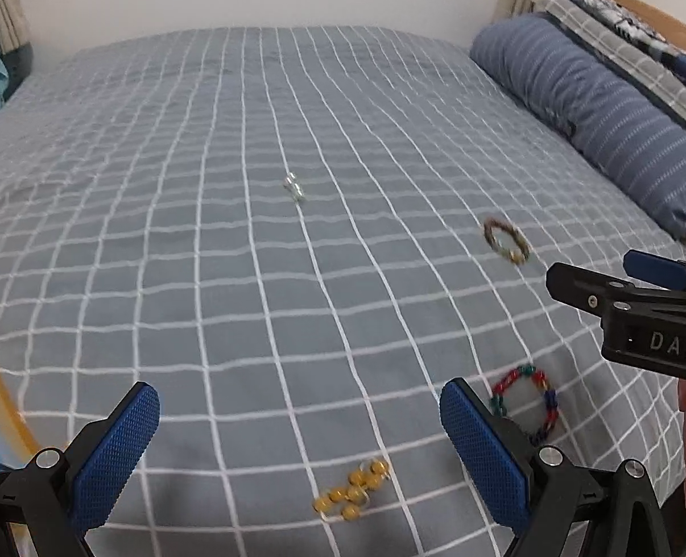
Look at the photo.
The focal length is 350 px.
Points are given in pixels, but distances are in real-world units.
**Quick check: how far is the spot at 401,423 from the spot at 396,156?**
Around 36.4 centimetres, point to point.

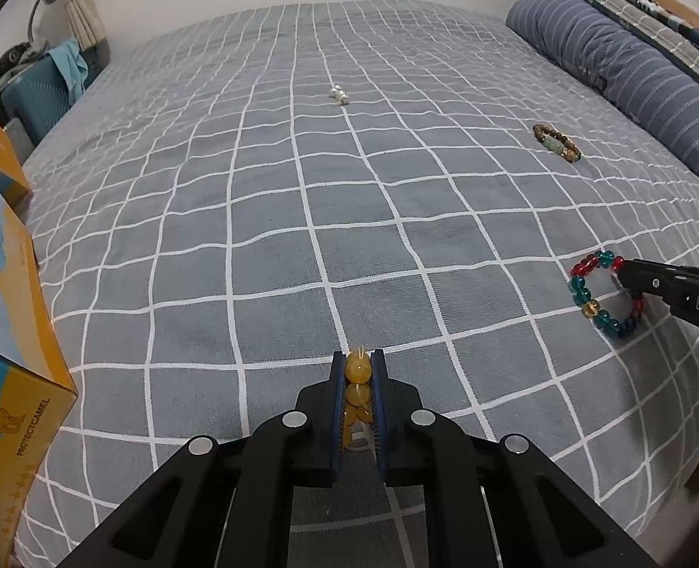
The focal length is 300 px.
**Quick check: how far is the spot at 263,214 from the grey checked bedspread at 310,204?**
Around 2.9 centimetres, point to point.

